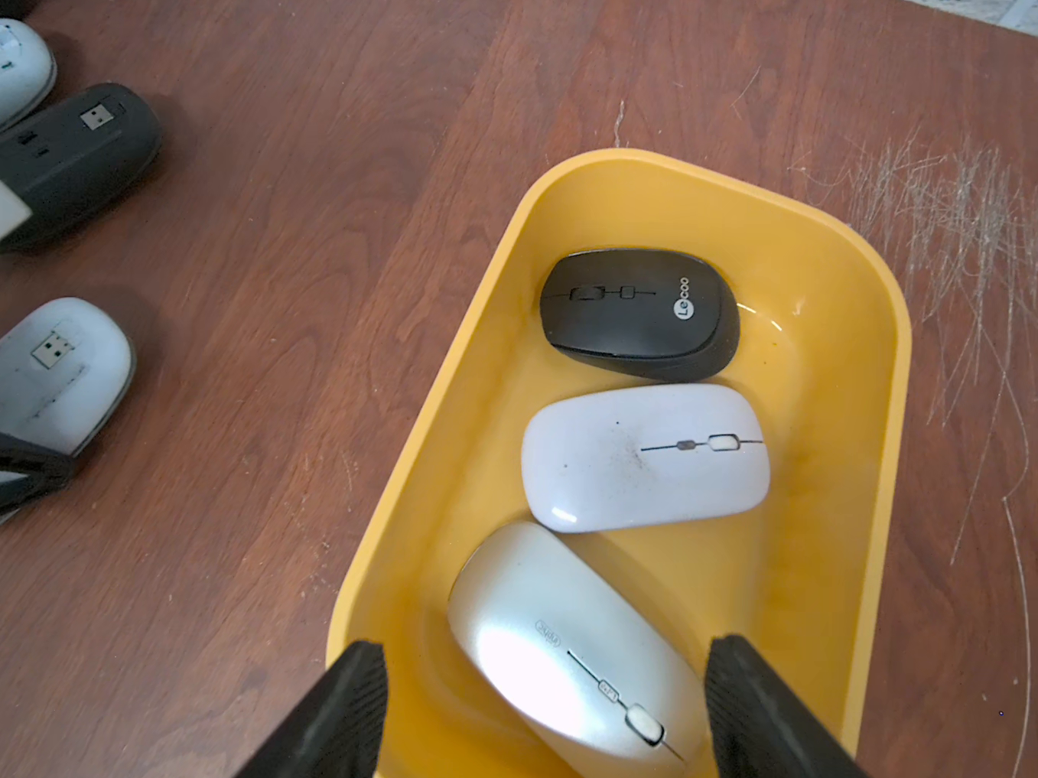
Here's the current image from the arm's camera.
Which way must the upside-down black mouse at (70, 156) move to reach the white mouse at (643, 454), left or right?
right
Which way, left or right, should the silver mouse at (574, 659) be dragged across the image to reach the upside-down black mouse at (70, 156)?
left
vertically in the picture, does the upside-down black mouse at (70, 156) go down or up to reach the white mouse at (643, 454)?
down
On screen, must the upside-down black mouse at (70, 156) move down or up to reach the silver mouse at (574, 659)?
down
